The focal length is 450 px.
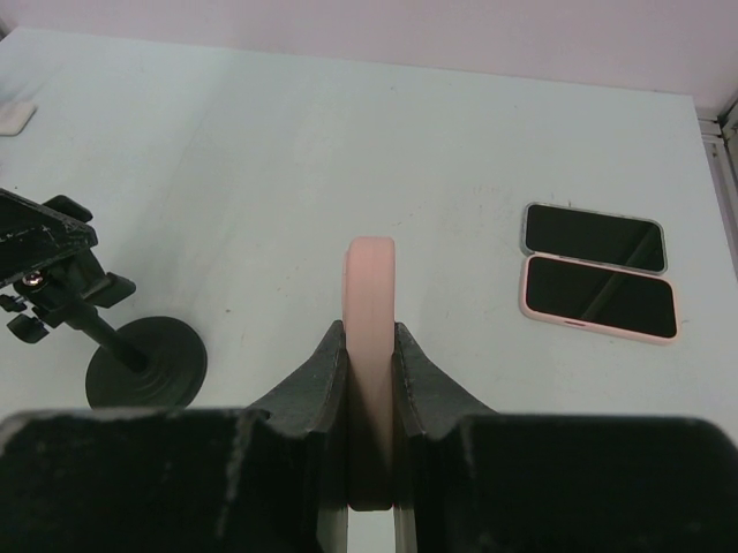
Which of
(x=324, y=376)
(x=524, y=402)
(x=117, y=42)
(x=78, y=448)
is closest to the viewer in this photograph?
(x=78, y=448)

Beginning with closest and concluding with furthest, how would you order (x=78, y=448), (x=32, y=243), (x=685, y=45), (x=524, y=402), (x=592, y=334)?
(x=78, y=448)
(x=32, y=243)
(x=524, y=402)
(x=592, y=334)
(x=685, y=45)

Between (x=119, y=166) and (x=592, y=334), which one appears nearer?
(x=592, y=334)

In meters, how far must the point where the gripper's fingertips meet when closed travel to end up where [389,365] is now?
0.035

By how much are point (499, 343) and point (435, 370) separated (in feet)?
1.189

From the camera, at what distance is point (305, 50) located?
27.29 inches

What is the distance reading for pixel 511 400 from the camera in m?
0.414

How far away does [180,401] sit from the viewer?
416 mm

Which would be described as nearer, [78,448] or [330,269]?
[78,448]

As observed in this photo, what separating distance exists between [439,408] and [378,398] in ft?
0.121

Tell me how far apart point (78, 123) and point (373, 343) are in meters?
0.712

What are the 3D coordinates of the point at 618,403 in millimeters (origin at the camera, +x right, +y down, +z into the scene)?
(223, 113, 409)

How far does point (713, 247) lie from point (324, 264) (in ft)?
1.417

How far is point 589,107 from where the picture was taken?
0.619 m

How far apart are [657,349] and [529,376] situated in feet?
0.431

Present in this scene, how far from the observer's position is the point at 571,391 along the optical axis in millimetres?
416

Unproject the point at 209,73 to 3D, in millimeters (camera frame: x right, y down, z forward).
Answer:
(-253, -318, 686)

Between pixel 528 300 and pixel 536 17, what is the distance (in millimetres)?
389

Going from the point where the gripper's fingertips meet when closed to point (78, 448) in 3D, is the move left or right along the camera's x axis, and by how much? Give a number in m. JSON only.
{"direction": "left", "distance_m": 0.021}

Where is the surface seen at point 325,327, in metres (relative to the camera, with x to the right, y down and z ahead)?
(-0.049, 0.048, 0.459)

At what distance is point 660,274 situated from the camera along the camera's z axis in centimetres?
46.9

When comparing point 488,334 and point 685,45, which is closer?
point 488,334

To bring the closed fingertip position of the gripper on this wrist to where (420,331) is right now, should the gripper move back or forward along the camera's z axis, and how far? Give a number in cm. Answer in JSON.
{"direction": "forward", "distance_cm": 30.4}

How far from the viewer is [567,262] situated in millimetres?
478

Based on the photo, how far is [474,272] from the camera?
1.596 feet

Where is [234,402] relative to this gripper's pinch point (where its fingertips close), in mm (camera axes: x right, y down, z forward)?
(-129, 98, 272)

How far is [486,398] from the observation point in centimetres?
41.6
